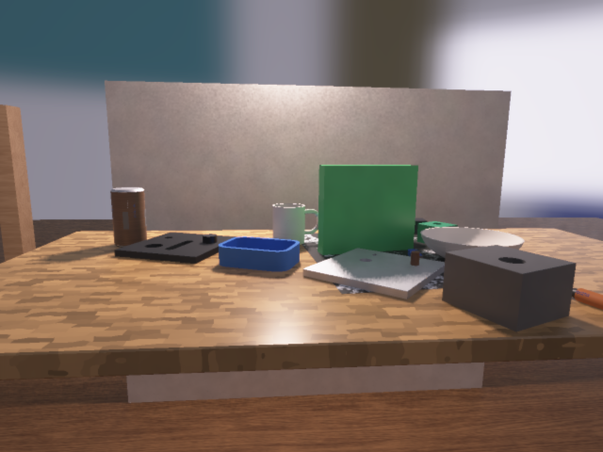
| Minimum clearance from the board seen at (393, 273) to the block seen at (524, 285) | 4.0 centimetres |
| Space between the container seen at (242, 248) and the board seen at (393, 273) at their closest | 3.9 centimetres |
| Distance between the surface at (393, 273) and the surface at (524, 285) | 21.4 centimetres |
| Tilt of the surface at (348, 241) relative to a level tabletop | 90° |
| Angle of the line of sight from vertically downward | 80° |
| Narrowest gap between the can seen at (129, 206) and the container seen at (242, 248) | 21.8 centimetres |
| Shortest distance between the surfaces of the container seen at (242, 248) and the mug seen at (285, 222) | 9.2 centimetres |
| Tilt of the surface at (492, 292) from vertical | 0° |
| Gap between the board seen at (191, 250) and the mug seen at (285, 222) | 7.5 centimetres |
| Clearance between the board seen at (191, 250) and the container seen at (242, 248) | 3.7 centimetres |
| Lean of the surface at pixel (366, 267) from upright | 90° |
